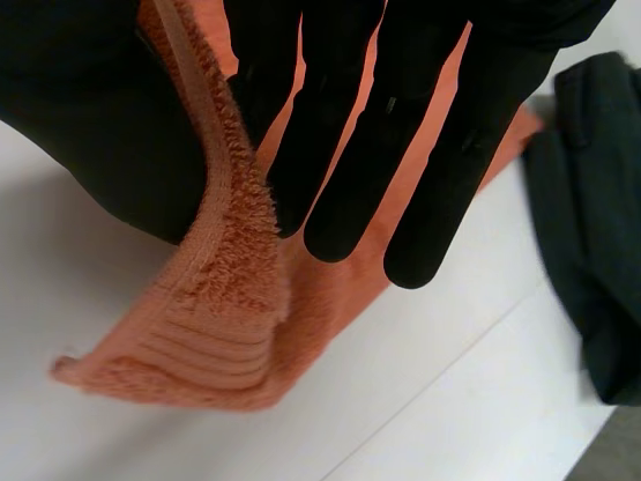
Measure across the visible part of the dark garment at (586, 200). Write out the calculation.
Real size ≈ 21.2 cm
Edge pixels: (586, 60), (586, 365)
Size in pixels = 365 - 60 = 305 px
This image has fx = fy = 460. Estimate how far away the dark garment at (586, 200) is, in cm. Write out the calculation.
Depth = focal length × real size / size in pixels = 460 × 21.2 / 305 = 32.0 cm
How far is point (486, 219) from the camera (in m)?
0.308
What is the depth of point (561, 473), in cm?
31.6
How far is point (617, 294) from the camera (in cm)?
29.7
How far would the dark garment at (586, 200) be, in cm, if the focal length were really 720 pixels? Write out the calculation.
Depth = focal length × real size / size in pixels = 720 × 21.2 / 305 = 50.0 cm
